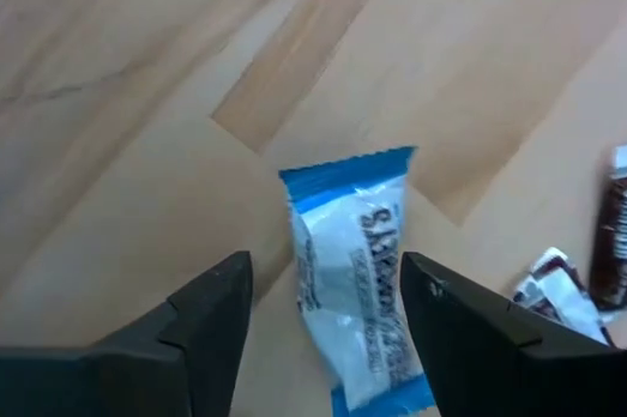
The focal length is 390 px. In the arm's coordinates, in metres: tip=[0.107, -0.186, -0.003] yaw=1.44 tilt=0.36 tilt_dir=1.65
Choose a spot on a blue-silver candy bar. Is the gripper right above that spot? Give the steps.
Blue-silver candy bar: pixel (353, 284)
Spot straight below the gripper: (330, 272)
Offset right in the image ≈ 0.002 m
Offset up in the image ≈ 0.000 m
Image right, in the arm's axes = (cos(yaw), sin(yaw)) = (cos(1.44), sin(1.44)) = (0.130, 0.991)
Image up, in the arm's axes = (-sin(yaw), cos(yaw)) = (-0.991, 0.130)
Move = offset right * image right + offset up * image up = 0.002 * (0.130, 0.991) + 0.000 * (-0.991, 0.130) = (0.000, 0.002) m
Target = tip + move = (0.107, -0.186) + (0.000, 0.002) = (0.107, -0.184) m
Length of the move = sqrt(0.000^2 + 0.002^2) = 0.002 m
Lined up (within 0.02 m)? 0.002 < 0.02, so yes
